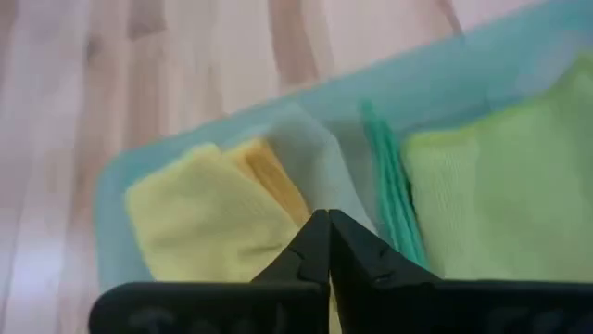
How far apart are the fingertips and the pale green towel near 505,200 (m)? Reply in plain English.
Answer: The pale green towel near 505,200 is 0.116 meters away.
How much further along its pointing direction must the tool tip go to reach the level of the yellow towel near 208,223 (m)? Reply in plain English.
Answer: About 0.046 meters along the axis.
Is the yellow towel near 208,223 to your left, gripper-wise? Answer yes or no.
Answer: yes
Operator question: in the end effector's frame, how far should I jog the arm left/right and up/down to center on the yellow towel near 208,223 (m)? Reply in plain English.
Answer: Move the gripper 0.058 meters left and 0.029 meters down.
